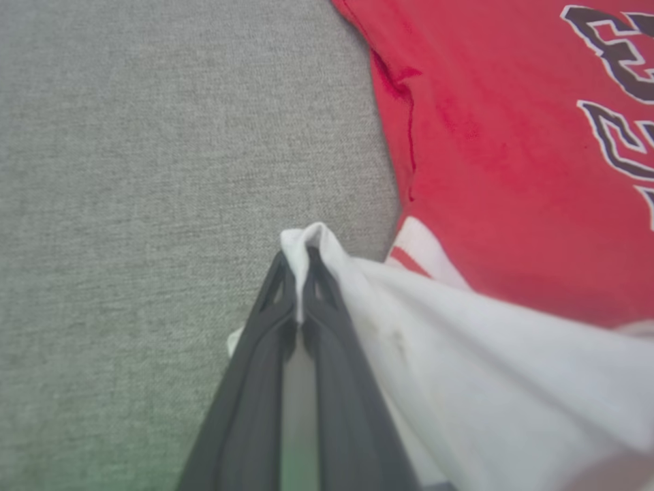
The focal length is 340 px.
[INFO] point [553, 45] camera depth: 169 mm
[INFO] camera depth of point [501, 222]: 117 mm
[INFO] larger camera distance point [158, 138] or point [606, 125]: point [606, 125]
[INFO] true distance point [30, 254] to point [158, 138]: 58 mm
[INFO] distant one of point [644, 193], point [30, 254]: point [644, 193]
[INFO] point [553, 45] ↔ point [501, 222] distance: 123 mm
[INFO] distance camera to point [499, 25]: 173 mm
